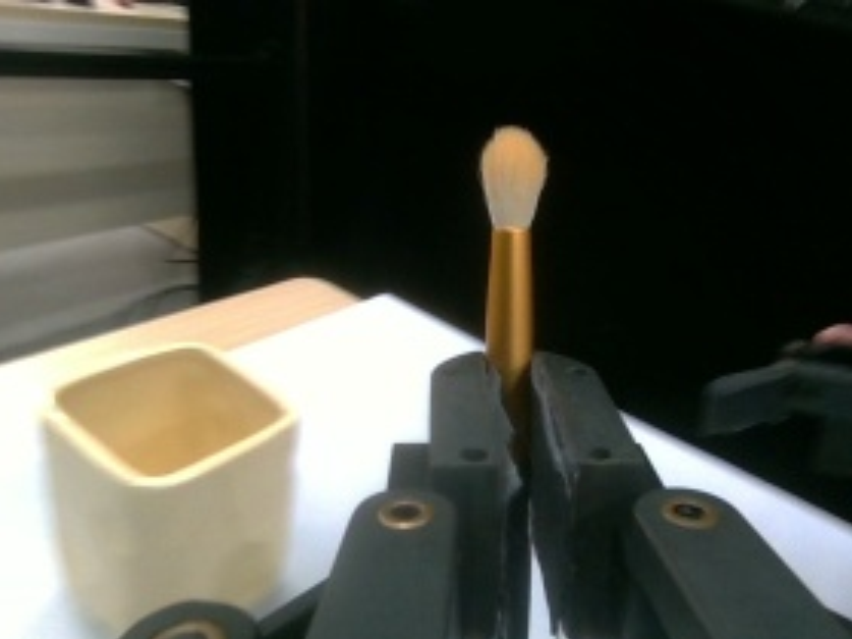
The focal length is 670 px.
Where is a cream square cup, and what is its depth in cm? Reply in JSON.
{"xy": [169, 435], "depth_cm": 32.3}
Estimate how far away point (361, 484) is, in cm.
41.5
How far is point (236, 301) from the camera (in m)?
0.616
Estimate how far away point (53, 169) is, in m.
1.424
